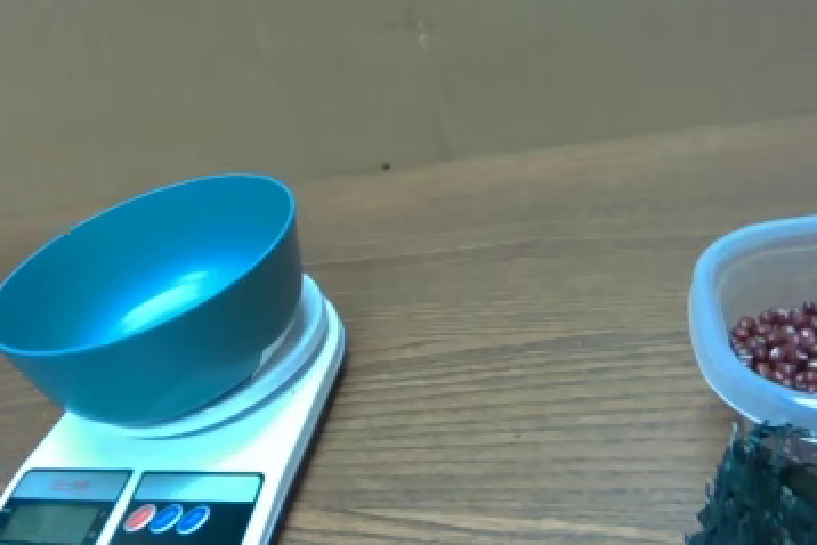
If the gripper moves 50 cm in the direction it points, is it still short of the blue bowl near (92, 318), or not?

No.

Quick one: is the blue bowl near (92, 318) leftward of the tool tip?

Yes.

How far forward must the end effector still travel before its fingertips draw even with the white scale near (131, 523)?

~171 mm.

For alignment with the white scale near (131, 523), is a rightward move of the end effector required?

No.

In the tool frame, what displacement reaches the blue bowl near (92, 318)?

Left by 159 mm, down by 173 mm and forward by 299 mm.

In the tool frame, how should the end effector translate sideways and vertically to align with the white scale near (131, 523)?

Left by 103 mm and down by 199 mm.

